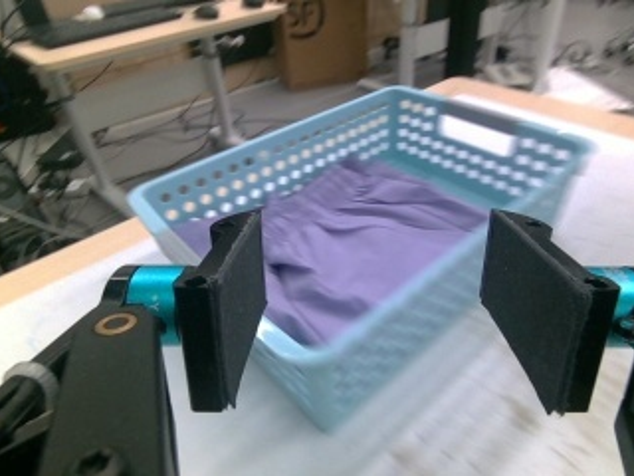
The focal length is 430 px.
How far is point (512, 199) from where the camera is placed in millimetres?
387

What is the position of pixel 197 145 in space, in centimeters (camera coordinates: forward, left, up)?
(212.7, 58.1, 45.0)

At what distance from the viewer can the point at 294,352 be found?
0.194 m

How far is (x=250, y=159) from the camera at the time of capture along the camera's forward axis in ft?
1.210

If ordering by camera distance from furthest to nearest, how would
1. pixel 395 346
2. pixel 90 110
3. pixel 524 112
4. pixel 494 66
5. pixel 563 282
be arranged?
pixel 494 66 > pixel 90 110 > pixel 524 112 > pixel 395 346 > pixel 563 282

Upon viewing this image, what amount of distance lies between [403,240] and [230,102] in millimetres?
2415

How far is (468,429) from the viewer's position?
242mm

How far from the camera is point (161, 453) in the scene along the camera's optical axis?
0.156ft

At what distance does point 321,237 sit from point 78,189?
69.67 inches

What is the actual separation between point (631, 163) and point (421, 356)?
0.362 metres

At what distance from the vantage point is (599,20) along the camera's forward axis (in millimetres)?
2871

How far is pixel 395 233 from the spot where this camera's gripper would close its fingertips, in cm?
25.2

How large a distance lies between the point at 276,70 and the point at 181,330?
2900 millimetres

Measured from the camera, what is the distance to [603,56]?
281.0cm

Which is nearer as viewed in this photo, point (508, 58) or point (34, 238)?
point (34, 238)

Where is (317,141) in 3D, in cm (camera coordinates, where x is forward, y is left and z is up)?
(40.9, -0.2, 9.1)

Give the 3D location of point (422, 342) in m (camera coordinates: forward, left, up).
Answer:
(0.275, -0.069, -0.067)

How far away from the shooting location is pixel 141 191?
31.8cm

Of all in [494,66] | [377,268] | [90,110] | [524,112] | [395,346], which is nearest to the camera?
[395,346]

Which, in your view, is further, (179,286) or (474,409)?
(474,409)

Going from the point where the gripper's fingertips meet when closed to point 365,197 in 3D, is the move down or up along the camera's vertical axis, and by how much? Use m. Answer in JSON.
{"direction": "up", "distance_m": 0.045}

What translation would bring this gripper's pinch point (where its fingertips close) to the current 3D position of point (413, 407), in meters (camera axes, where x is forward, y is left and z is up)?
(0.143, -0.043, -0.095)

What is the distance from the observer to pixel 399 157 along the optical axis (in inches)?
18.60

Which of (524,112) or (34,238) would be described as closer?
(524,112)

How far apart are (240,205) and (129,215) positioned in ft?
4.422

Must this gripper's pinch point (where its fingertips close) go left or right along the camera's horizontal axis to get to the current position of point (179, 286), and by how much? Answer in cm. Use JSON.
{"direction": "left", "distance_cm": 3.9}

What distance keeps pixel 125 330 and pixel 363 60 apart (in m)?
2.855
